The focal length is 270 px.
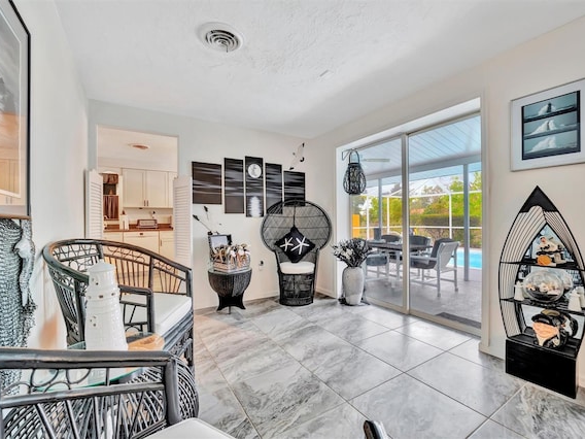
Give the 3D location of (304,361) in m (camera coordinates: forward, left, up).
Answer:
(2.23, -0.10, -1.15)

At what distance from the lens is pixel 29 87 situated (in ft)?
4.11

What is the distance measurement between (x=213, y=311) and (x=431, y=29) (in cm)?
357

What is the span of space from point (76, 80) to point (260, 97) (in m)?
1.63

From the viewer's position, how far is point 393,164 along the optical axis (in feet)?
11.5

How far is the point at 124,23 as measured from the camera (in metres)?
1.92

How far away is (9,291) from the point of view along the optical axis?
1047 millimetres

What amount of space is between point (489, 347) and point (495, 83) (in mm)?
2201

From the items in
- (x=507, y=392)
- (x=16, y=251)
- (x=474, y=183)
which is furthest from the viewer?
(x=474, y=183)

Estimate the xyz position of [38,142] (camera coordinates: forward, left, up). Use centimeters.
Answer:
(143, 128, 39)

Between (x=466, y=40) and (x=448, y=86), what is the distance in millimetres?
584

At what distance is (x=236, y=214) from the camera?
3.92m

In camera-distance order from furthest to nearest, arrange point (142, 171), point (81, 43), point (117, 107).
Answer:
point (142, 171)
point (117, 107)
point (81, 43)

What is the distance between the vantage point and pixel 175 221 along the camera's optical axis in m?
3.54

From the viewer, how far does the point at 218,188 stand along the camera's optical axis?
3.79 metres

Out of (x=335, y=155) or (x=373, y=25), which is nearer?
(x=373, y=25)

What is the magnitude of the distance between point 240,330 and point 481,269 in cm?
241

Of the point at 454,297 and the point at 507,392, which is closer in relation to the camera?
the point at 507,392

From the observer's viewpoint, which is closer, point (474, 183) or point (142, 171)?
point (474, 183)

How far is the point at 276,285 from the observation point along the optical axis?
4.21 metres

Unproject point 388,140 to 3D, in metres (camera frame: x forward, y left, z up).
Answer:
(3.47, -1.23, 1.00)

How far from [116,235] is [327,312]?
14.7 feet

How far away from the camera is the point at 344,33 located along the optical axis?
1960 millimetres
